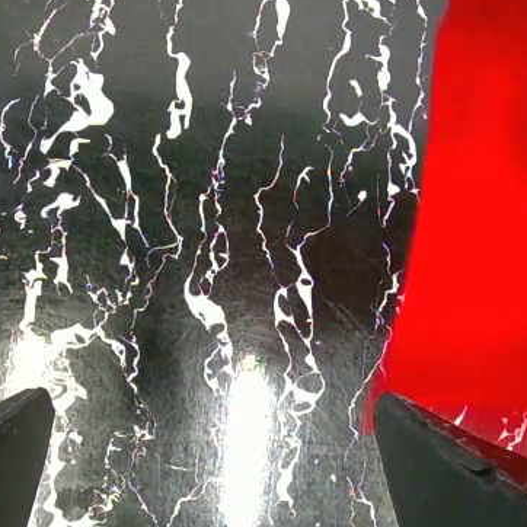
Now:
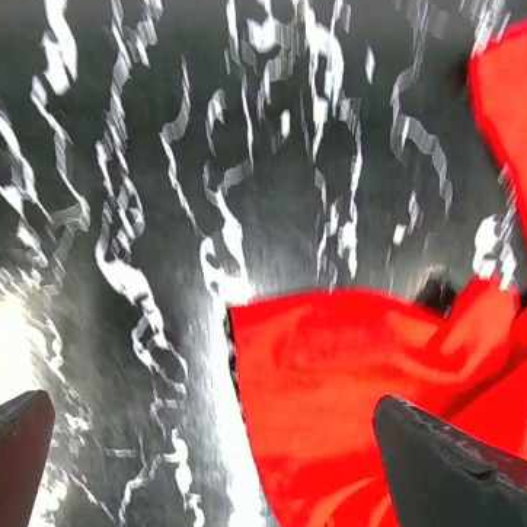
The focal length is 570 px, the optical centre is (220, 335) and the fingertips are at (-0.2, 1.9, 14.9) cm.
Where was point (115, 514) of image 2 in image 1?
out of view
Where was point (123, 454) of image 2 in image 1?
[179, 471]
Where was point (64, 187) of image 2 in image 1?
[167, 226]
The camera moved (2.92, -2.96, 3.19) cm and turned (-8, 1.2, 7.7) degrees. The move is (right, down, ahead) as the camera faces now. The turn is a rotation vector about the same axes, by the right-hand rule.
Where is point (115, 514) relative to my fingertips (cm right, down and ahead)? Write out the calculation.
Same point in image 1: out of view, so can't triangulate
Depth ≈ 31.2 cm
Right of the camera = (x − centre x) × depth / focal length = (115 − 220) × 31.2 / 570 = -5.7 cm
Down from the camera = (y − centre y) × depth / focal length = (514 − 335) × 31.2 / 570 = 9.8 cm
From the fingertips = (right, down, depth) − fingertips = (-5.7, 9.8, 31.2) − (-0.2, 1.9, 14.9) = (-5.5, 7.9, 16.3) cm
Between the fingers? no
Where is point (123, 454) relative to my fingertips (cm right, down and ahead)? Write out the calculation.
Same point in image 1: (179, 471)
Lens distortion: small
Corrected for the turn = (179, 471) rotated by (8, -1.2, -7.7) degrees = (181, 394)
Shift in y = 394 − 454 = -60 px
Pixels from centre = 394 − 335 = 59 px
Depth = (focal length × move down − pixels from centre × move ahead) / shift = (570 × (-2.96) − 59 × 3.19) / (-60) = (-1687.2 − 188.21) / (-60) = -1875.41 / (-60) = 31.3 cm
Right of the camera = (x − centre x) × depth / focal length = (123 − 220) × 31.3 / 570 = -5.3 cm
Down from the camera = (y − centre y) × depth / focal length = (454 − 335) × 31.3 / 570 = 6.5 cm
From the fingertips = (right, down, depth) − fingertips = (-5.3, 6.5, 31.3) − (-0.2, 1.9, 14.9) = (-5.1, 4.6, 16.4) cm
Between the fingers? no
